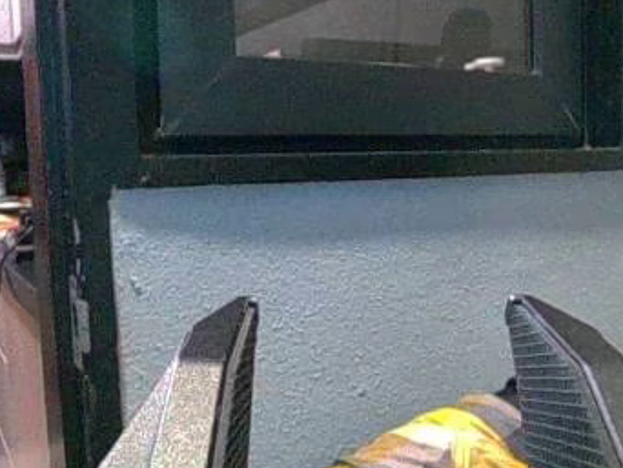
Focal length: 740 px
[INFO] closer: the surface at (124,467) or the surface at (279,381): The surface at (124,467).
[INFO] the surface at (210,356) or the surface at (197,212) in front: The surface at (210,356).
[INFO] depth of the surface at (591,124): 30.4 in.
